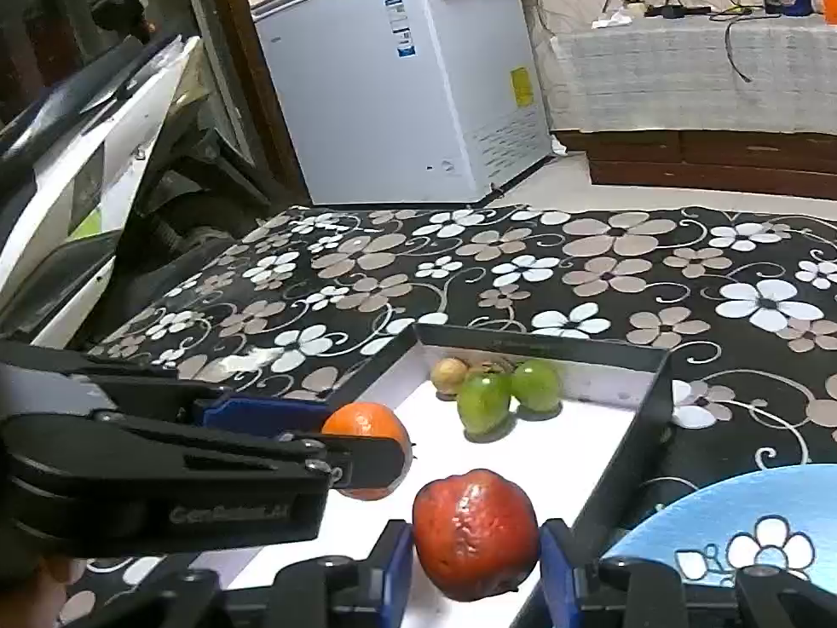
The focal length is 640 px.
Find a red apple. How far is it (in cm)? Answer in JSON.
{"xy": [473, 522], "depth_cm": 13.4}
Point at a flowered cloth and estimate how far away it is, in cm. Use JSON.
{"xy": [791, 365], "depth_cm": 34.7}
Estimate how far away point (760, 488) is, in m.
0.24
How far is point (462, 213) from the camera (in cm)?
67.1
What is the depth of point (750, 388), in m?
0.34
